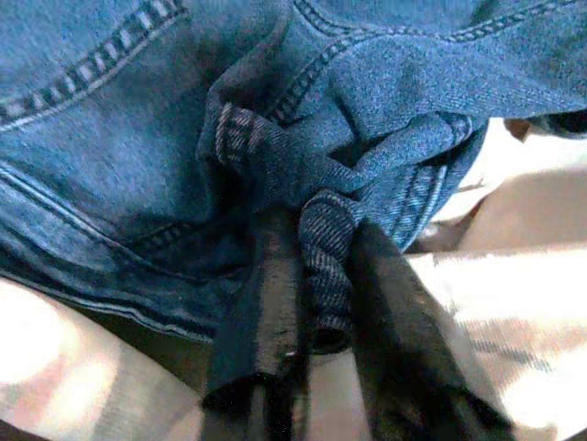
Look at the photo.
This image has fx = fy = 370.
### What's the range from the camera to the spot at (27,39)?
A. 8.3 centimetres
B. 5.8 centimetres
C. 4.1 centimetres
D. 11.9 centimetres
D.

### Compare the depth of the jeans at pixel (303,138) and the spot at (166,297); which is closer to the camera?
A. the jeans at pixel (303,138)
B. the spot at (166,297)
A.

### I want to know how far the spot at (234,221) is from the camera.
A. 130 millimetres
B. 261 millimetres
A.

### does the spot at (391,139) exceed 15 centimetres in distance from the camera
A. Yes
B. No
B.

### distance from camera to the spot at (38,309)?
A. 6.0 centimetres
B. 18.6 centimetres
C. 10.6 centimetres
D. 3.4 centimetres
C.

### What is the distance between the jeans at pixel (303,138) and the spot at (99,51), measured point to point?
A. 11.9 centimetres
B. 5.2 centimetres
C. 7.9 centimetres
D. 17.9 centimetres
C.

